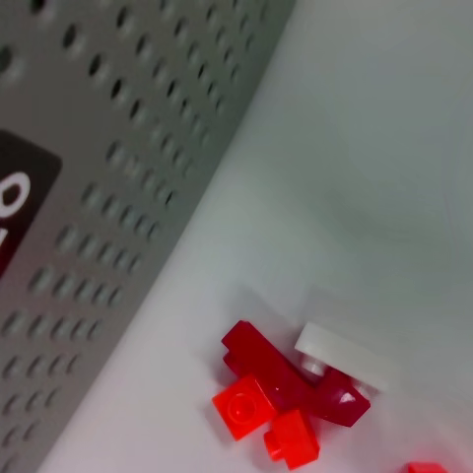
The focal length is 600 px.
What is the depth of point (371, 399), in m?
0.189
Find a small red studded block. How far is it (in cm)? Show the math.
Location: (243, 408)
Edges: (230, 386), (256, 427)
Span in pixels = √((256 - 230)² + (427 - 386)²) = 49 px
Real span ≈ 1.5 cm
Distance = focal length · real span / span in pixels = 600 · 1.5 / 49 = 18.4 cm
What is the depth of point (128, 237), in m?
0.153
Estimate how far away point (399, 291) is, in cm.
19.7
